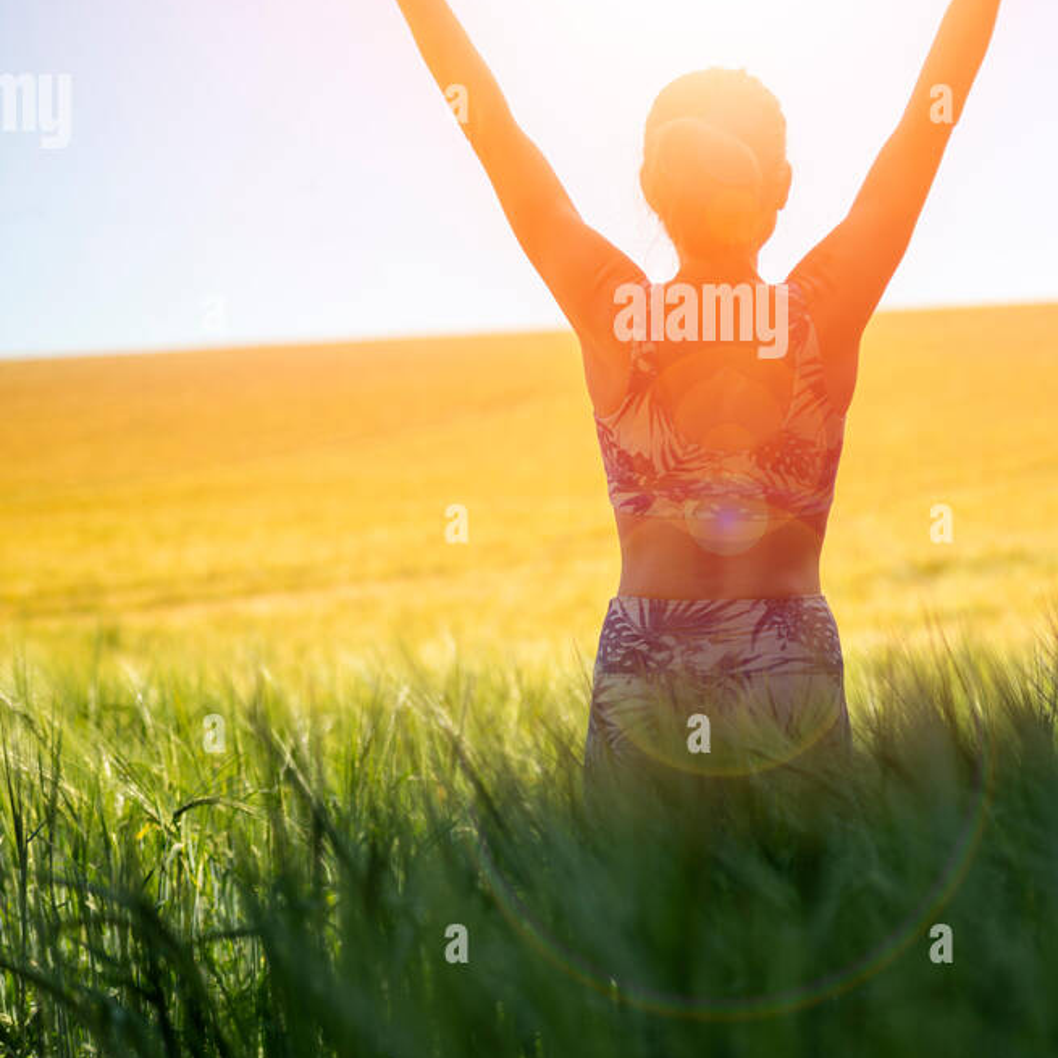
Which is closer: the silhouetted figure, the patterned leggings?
the patterned leggings
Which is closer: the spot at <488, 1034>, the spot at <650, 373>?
the spot at <488, 1034>
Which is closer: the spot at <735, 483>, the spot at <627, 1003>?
the spot at <627, 1003>
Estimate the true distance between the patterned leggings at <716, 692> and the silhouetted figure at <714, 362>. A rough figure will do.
0.7 metres
